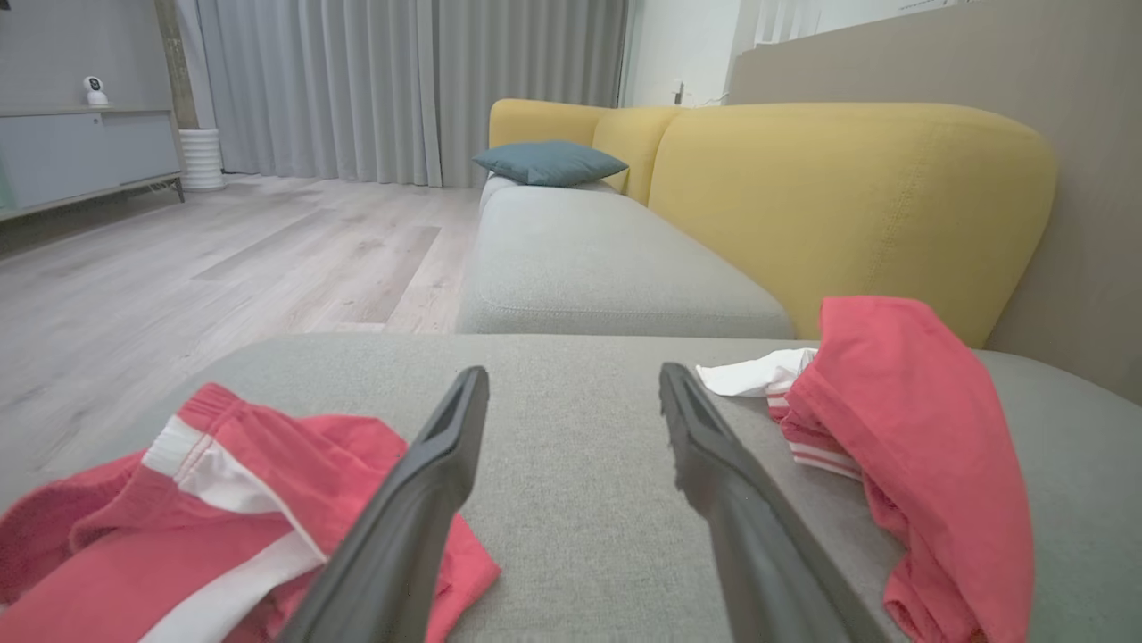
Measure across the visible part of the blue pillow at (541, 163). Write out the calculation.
Physical size ≈ 61.4 cm
Opposite edges: (476, 163), (624, 163)
Size in pixels = 624 - 476 = 148 px
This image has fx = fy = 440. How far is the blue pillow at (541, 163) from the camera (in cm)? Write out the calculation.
Depth = focal length × physical size / size in pixels = 440 × 61.4 / 148 = 182.5 cm
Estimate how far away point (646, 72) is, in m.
2.676
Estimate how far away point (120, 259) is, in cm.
154.1
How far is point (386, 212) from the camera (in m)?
2.524
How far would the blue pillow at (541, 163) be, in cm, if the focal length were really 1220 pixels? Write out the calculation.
Depth = focal length × physical size / size in pixels = 1220 × 61.4 / 148 = 506.1 cm
